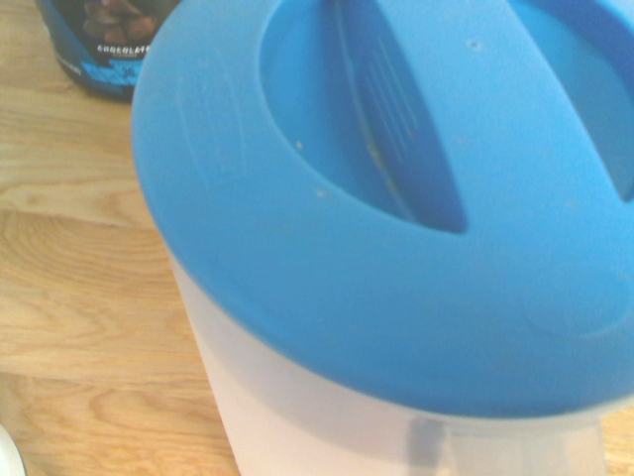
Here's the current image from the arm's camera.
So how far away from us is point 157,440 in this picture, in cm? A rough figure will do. Maybe 31 centimeters.
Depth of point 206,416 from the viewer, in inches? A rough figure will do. It's roughly 13 inches from the lens.
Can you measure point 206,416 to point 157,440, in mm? Around 27 millimeters.
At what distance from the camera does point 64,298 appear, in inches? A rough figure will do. Approximately 14 inches.
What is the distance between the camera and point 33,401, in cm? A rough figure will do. Approximately 32 centimeters.
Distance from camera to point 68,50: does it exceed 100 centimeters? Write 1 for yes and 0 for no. 0
